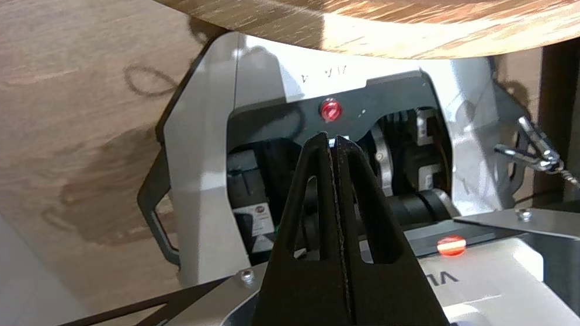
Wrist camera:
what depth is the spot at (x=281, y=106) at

Maybe 0.484 m.

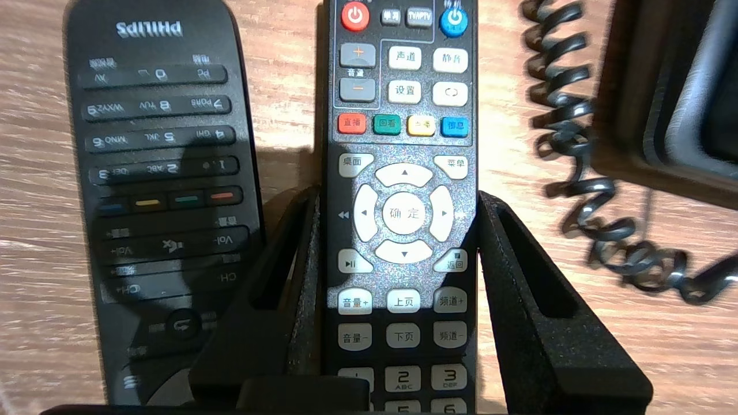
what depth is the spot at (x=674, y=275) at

Maybe 0.144 m.

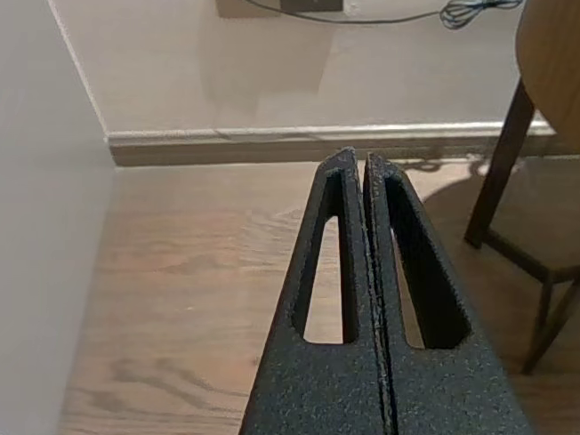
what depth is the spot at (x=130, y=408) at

Maybe 0.850 m.

